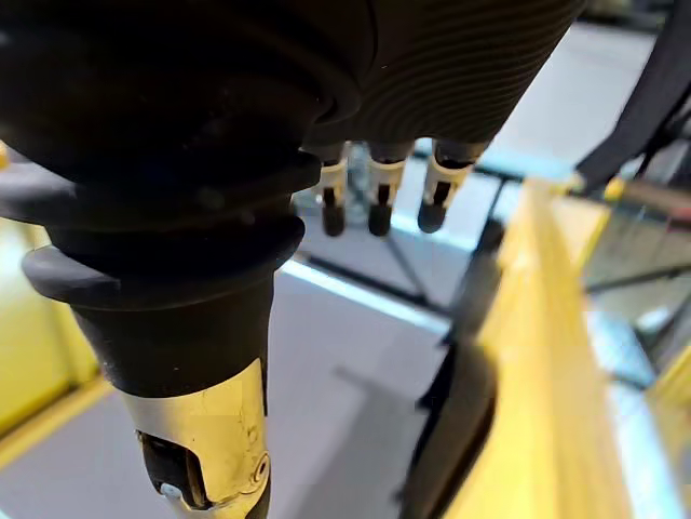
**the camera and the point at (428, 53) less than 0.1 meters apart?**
Yep.

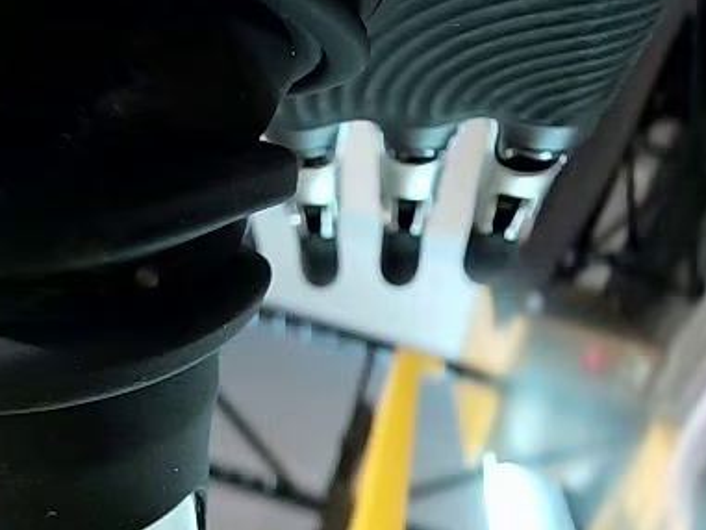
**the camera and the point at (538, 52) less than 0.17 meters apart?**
Yep.

